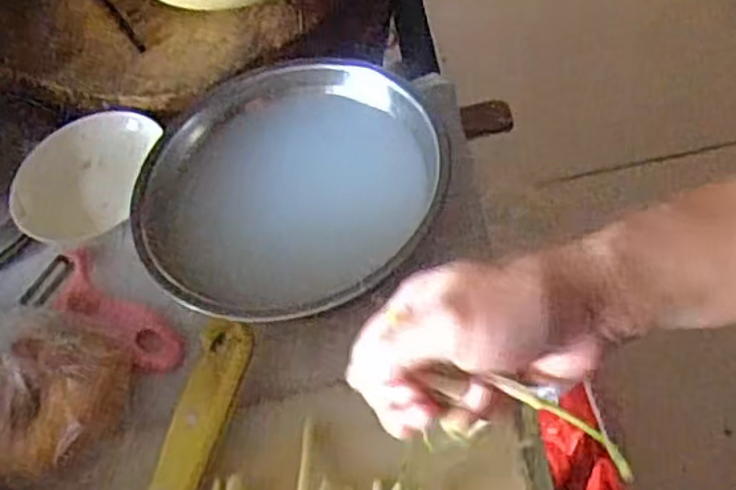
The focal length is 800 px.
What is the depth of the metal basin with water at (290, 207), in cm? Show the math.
Endpoints: (134, 191), (446, 191)
Actual size ≈ 19.6 cm
Apparent size = 446 - 134 = 312 px
Depth = focal length * actual size / apparent size = 800 * 19.6 / 312 = 50.3 cm
